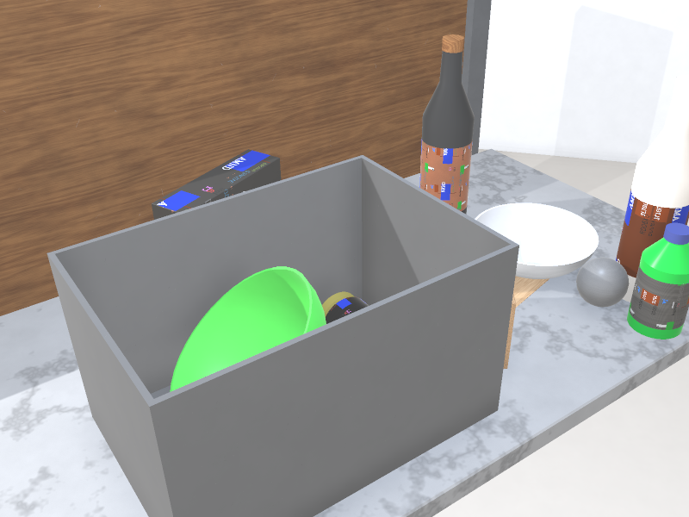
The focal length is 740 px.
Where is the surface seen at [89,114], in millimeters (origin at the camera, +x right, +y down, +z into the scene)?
(-368, -208, 1059)

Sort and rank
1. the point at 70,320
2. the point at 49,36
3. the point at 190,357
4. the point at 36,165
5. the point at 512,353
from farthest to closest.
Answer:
the point at 36,165 > the point at 49,36 > the point at 512,353 > the point at 190,357 > the point at 70,320

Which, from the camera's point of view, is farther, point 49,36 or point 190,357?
point 49,36

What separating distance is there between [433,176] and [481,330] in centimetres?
41.4

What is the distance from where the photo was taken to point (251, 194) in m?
0.820

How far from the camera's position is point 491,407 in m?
0.822

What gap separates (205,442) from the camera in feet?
1.922

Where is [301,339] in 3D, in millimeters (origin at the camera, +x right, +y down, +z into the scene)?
(-35, 66, 598)

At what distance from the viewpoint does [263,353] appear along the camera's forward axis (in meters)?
0.585

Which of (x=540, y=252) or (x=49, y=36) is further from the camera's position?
(x=540, y=252)

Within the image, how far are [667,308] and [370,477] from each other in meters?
0.438

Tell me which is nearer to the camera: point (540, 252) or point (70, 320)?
point (70, 320)

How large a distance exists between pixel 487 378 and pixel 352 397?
0.190 meters

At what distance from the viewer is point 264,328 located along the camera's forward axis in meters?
0.840

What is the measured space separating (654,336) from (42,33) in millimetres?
890

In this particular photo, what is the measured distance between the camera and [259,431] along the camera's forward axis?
2.025 ft

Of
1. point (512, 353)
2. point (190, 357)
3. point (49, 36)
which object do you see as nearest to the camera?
point (190, 357)

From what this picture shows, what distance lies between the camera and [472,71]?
2.237m

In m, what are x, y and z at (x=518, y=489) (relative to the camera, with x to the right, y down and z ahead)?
(0.409, 0.545, 1.735)

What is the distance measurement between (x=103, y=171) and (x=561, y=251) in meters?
0.698

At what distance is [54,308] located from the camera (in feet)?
3.325

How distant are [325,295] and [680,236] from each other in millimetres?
440

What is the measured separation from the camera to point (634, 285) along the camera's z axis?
988mm
